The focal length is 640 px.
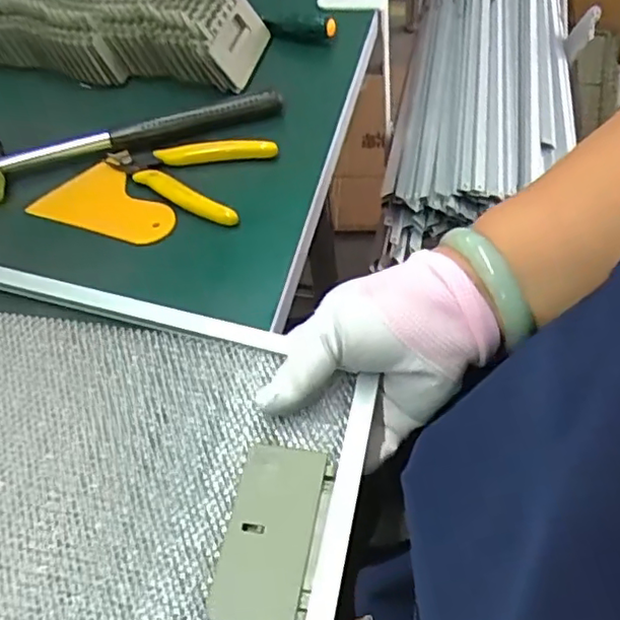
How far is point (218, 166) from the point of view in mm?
470

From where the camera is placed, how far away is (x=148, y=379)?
1.173 feet

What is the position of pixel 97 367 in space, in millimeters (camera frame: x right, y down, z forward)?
(-122, 33, 365)

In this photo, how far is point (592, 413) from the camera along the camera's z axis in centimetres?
19.8

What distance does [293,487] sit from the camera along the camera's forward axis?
30.6 centimetres

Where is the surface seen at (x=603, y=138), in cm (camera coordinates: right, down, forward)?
(14.9, -8.7, 32.9)

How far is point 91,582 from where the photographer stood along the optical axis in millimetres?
291

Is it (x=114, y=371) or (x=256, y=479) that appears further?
(x=114, y=371)

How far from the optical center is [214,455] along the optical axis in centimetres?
32.6

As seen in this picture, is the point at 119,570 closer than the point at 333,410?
Yes

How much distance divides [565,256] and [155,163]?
0.973 feet

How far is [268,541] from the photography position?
0.294 meters

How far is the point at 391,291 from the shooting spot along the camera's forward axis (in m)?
0.321

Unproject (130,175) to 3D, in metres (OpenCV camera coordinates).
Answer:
(-0.130, -0.098, 0.464)

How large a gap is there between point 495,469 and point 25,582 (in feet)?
0.725

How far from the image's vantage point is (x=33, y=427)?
34.5 cm

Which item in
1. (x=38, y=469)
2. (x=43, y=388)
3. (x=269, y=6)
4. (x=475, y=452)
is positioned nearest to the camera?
(x=475, y=452)

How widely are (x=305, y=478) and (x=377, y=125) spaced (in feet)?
4.453

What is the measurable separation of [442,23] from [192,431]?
2.069ft

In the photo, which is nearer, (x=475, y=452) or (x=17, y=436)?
(x=475, y=452)

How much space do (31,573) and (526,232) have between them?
287 millimetres

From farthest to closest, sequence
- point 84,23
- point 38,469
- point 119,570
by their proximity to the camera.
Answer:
1. point 84,23
2. point 38,469
3. point 119,570
